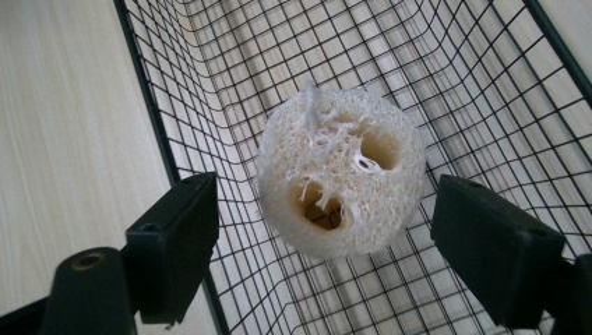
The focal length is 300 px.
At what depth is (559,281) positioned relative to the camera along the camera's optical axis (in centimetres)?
6.1

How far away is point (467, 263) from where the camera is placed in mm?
80

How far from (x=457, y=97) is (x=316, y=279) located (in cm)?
13.7

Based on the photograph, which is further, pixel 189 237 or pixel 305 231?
pixel 305 231

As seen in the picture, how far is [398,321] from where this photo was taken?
0.17 meters

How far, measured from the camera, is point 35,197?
0.23m

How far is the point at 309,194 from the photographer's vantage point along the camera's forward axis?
110 millimetres

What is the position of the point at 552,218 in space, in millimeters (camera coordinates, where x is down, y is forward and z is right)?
(27, 161, 137)

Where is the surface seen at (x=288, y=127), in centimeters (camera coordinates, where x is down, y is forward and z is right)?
(-1.4, 10.5, -0.2)

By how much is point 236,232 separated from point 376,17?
163mm

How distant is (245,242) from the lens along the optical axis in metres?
0.19

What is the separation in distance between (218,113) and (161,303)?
6.28 inches

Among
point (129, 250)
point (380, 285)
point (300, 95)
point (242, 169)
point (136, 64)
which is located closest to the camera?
point (129, 250)

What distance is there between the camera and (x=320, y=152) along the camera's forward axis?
0.10 meters

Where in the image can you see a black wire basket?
(210, 55)

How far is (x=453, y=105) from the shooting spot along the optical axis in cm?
17.8

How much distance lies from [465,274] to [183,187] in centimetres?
8.0

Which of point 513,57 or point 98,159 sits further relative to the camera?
point 98,159
